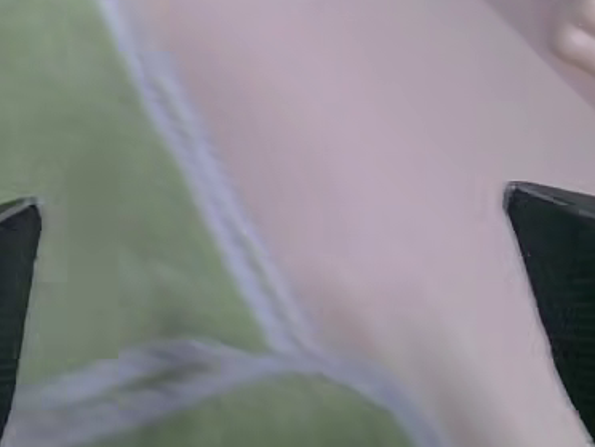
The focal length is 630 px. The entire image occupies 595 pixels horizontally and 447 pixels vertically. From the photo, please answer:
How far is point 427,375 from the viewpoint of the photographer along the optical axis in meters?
0.210

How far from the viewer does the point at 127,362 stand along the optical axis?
0.173m

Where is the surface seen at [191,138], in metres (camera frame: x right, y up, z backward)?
(-0.044, 0.035, -0.255)

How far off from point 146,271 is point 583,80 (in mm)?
407

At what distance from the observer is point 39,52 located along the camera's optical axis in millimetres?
257

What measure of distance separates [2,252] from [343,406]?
0.126 metres

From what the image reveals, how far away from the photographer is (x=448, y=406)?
20.2cm

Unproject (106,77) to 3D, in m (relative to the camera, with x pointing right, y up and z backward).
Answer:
(-0.082, 0.063, -0.261)

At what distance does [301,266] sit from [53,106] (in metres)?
0.115

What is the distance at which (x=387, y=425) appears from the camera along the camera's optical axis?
0.612ft

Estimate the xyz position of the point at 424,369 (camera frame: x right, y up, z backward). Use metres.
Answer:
(0.040, -0.046, -0.211)

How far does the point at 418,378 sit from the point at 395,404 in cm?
1.6

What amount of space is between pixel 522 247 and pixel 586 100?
1.320ft

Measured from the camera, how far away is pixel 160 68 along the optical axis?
0.922 feet

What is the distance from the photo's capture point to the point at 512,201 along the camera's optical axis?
0.351 ft

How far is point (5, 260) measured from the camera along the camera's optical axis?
3.22 inches

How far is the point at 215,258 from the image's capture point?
0.212 m

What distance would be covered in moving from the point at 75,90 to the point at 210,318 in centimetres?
11.9
